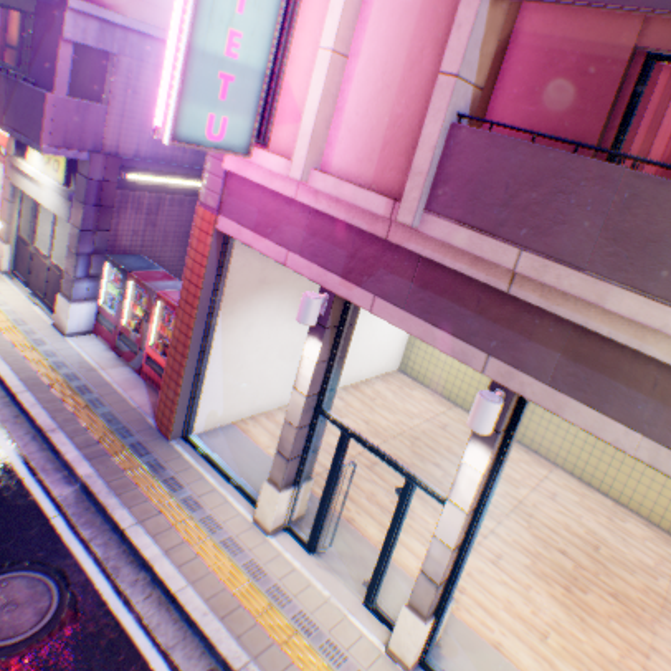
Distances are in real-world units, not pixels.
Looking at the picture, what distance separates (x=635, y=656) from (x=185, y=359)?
29.2 feet

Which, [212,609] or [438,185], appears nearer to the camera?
[438,185]

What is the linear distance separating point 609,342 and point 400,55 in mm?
4225

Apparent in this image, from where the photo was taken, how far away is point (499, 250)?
220 inches

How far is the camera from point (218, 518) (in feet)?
30.2

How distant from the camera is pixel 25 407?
34.9 feet

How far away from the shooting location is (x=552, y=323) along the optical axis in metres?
5.51

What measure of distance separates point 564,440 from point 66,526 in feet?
34.8

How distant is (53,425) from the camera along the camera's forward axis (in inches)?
406

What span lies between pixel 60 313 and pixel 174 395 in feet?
16.0

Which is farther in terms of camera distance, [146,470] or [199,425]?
[199,425]

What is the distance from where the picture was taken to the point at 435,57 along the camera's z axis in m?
5.92

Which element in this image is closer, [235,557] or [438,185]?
[438,185]

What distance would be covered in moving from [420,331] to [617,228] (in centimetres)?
266

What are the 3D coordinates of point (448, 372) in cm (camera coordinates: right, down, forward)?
(327, 100, 1499)

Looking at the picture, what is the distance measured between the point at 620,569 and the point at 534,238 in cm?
823

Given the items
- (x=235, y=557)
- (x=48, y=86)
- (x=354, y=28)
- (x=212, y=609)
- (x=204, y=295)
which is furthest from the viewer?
(x=48, y=86)

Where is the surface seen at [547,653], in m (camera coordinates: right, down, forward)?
(3.24, 4.72, 8.27)

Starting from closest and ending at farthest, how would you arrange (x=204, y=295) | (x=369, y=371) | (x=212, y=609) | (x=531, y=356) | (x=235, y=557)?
(x=531, y=356) → (x=212, y=609) → (x=235, y=557) → (x=204, y=295) → (x=369, y=371)

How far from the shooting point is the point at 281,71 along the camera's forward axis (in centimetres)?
752

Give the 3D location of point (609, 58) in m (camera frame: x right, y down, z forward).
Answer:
(3.24, -3.28, 5.65)

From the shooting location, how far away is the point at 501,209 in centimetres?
549

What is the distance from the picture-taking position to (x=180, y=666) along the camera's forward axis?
7.19 m
